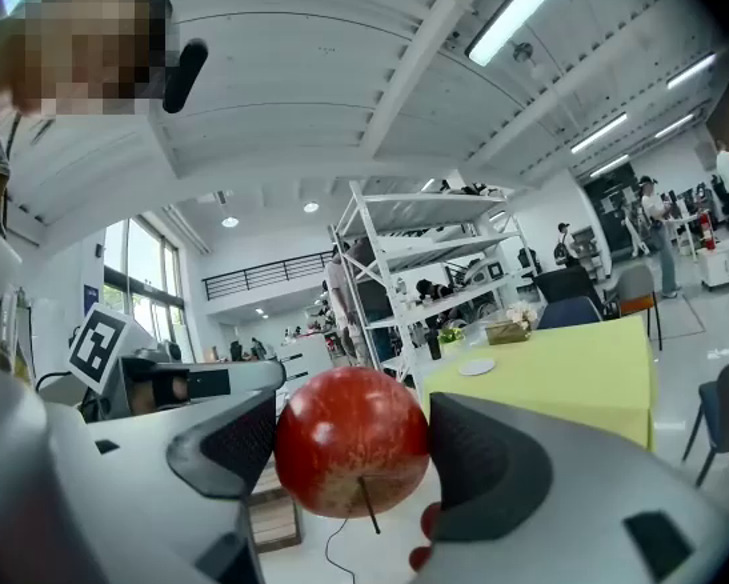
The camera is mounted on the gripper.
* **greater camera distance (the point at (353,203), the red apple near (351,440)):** point at (353,203)
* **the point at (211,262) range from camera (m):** 6.3
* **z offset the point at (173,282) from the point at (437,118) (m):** 2.8
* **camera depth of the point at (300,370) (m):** 2.2
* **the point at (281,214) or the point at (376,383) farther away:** point at (281,214)
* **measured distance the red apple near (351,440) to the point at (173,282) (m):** 7.4
